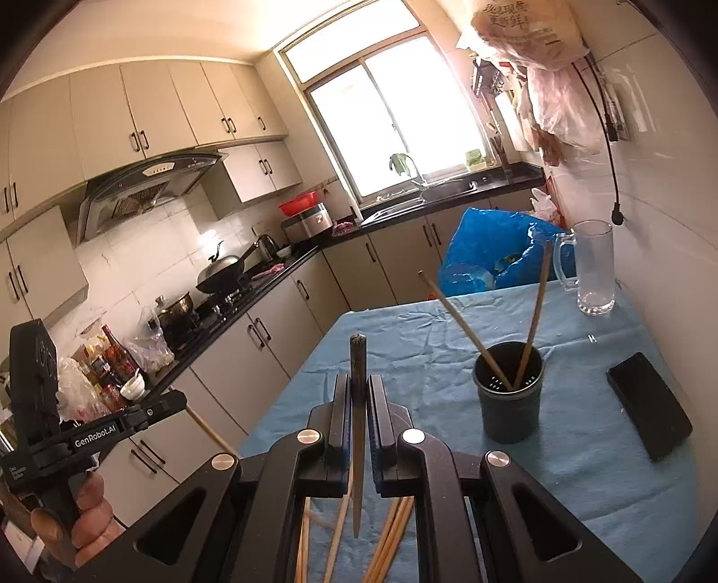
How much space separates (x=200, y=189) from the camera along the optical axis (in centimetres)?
160.4

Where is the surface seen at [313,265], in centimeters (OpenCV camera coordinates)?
(-25.3, -28.6, 171.3)

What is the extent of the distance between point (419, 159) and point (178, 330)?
76.16 inches

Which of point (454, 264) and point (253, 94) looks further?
point (253, 94)

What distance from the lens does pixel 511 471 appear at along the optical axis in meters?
0.057

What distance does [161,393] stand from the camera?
807 mm

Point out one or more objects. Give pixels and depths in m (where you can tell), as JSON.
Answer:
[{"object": "black holder", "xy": [509, 390]}, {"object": "darker chopstick", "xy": [357, 403], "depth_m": 0.112}, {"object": "glass mug", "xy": [592, 268]}, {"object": "phone", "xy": [648, 419]}]

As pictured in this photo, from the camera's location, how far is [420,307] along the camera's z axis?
2.091 ft

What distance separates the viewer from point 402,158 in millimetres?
1613

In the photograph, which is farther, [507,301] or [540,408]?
[507,301]

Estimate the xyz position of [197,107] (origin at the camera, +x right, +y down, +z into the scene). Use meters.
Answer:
(-0.986, -1.278, 1.166)

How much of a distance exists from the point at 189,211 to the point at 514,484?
6.561ft

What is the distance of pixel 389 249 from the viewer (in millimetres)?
1611

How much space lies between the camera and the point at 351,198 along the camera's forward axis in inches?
72.33

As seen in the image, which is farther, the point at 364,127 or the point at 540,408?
the point at 364,127

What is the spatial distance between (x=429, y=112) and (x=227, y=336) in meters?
1.945

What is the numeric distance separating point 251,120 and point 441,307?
1.945 meters

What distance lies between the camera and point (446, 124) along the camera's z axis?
1.564 m
